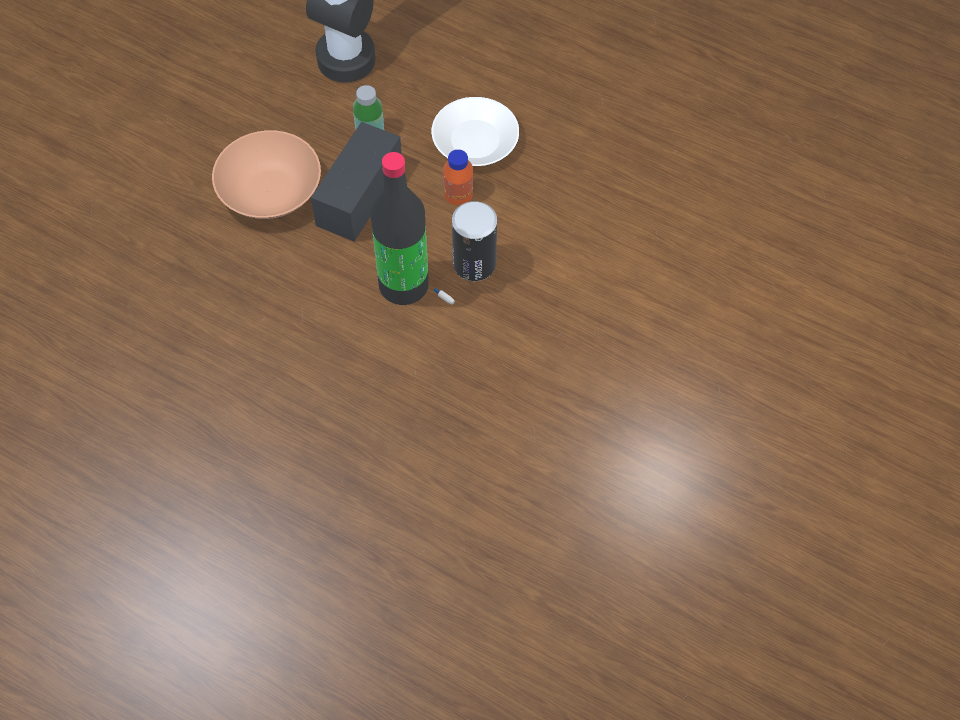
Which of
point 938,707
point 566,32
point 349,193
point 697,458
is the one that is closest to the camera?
point 938,707

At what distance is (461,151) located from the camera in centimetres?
202.3

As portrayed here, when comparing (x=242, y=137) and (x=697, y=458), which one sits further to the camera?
(x=242, y=137)

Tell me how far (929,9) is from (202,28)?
4.102 feet

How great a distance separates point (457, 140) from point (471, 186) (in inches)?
4.69

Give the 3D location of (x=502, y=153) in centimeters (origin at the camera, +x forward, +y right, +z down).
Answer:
(211.7, 3.6, -32.9)

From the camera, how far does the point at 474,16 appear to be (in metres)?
2.282

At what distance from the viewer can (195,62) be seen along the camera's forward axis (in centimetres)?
222.9

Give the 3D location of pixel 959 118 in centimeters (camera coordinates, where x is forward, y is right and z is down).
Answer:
(217.8, 78.6, -39.6)

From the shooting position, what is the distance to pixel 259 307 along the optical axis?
1.995 metres

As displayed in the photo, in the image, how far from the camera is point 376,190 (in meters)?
2.055

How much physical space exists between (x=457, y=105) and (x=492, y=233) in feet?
1.093

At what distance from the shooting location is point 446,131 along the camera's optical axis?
2148 mm

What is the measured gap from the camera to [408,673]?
5.660 ft

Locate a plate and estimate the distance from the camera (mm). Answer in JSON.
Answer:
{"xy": [476, 130], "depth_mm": 2156}

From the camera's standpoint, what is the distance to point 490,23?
7.462ft

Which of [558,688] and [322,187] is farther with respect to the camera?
[322,187]

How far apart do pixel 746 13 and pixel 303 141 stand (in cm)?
80.3
